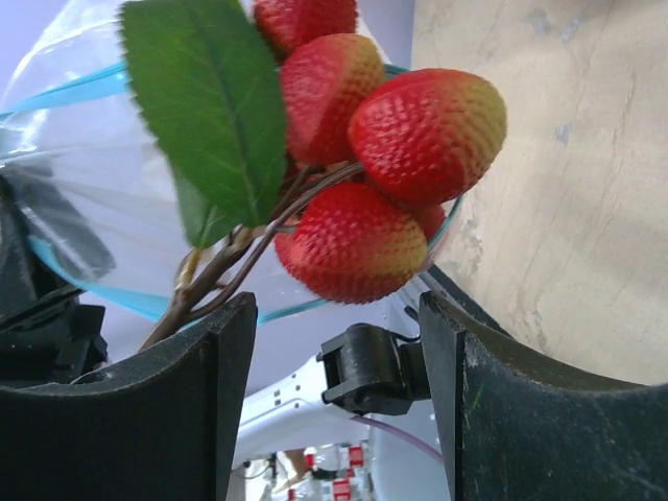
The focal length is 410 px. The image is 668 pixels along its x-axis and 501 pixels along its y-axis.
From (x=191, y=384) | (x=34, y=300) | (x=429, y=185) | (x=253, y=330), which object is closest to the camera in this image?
(x=191, y=384)

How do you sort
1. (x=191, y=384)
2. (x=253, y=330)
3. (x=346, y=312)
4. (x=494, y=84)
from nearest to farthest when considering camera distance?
(x=191, y=384) < (x=253, y=330) < (x=494, y=84) < (x=346, y=312)

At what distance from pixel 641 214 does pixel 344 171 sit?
0.677 feet

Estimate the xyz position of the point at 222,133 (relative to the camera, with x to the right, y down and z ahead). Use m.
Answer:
(-0.033, -0.035, 0.115)

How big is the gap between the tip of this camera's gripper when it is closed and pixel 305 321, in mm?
604

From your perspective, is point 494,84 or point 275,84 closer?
point 275,84

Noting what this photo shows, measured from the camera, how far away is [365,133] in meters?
0.11

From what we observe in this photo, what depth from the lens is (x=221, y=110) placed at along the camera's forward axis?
4.48 inches

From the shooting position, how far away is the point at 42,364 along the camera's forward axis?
295 mm

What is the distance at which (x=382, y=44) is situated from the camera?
1.964 feet

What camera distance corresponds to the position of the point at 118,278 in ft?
0.55

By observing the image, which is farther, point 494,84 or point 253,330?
point 494,84

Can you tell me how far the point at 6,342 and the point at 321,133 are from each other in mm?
286

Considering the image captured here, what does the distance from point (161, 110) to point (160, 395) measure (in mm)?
78

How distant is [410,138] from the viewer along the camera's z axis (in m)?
0.10

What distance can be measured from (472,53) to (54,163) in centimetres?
38.8

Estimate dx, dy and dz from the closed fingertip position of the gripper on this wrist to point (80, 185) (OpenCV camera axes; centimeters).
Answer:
(-10.8, -4.5, 2.0)

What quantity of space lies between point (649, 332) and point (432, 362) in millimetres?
185

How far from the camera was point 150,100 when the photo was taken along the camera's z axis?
110 mm

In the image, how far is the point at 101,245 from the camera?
6.57 inches

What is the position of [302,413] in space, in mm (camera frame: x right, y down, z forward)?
(-41, 166, 430)

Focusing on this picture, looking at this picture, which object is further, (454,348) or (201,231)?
(201,231)

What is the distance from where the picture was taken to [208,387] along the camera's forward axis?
93 millimetres

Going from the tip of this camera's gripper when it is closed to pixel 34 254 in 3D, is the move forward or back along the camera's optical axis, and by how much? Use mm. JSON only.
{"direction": "forward", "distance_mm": 20}

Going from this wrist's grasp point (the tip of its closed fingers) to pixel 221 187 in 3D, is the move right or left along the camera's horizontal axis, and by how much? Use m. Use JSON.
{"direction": "left", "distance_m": 0.033}

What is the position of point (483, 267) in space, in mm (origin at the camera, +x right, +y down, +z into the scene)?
(144, 12, 414)

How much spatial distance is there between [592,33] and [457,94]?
0.23 m
